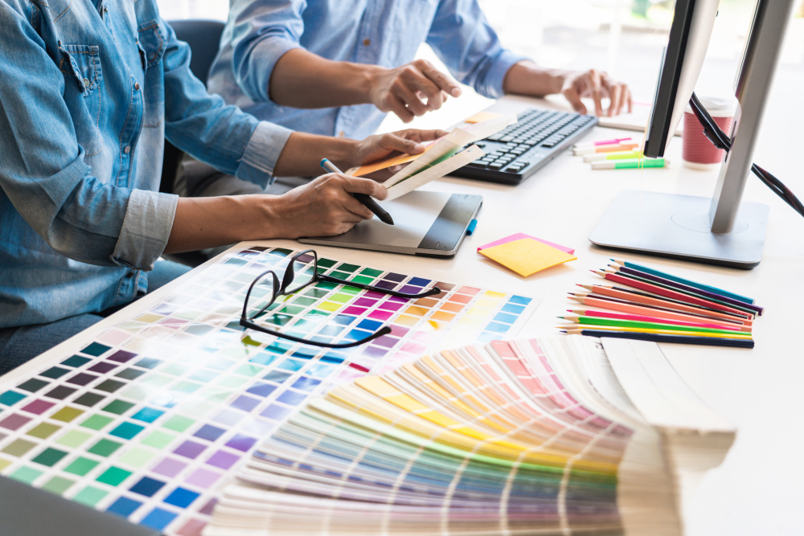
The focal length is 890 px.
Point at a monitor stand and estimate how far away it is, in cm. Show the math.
Position in the image: (681, 230)
Edge pixels: (600, 218), (763, 239)
Size in the image = √((763 - 600)² + (239 - 218)²) = 164 px
Real size ≈ 17.5 cm
Distance from the camera = focal length · real size / size in the image = 890 · 17.5 / 164 = 95.0 cm
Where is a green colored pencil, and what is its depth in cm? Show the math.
Position in the image: (646, 325)
Edge pixels: (559, 317), (748, 333)
Size in the image = √((748 - 559)² + (333 - 317)²) = 190 px
Real size ≈ 16.6 cm
Distance from the camera = focal length · real size / size in the image = 890 · 16.6 / 190 = 77.8 cm
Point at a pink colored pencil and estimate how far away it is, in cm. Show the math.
Position in the image: (652, 319)
Edge pixels: (567, 309), (740, 330)
Size in the image = √((740 - 567)² + (330 - 309)²) = 174 px
Real size ≈ 15.6 cm
Distance from the camera = focal length · real size / size in the image = 890 · 15.6 / 174 = 79.8 cm
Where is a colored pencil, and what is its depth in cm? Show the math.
Position in the image: (663, 337)
Edge pixels: (564, 331), (753, 344)
Size in the image = √((753 - 564)² + (344 - 331)²) = 189 px
Real size ≈ 16.3 cm
Distance from the camera = focal length · real size / size in the image = 890 · 16.3 / 189 = 76.8 cm
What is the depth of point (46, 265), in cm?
98.1
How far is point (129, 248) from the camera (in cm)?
91.5
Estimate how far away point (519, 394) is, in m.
0.679
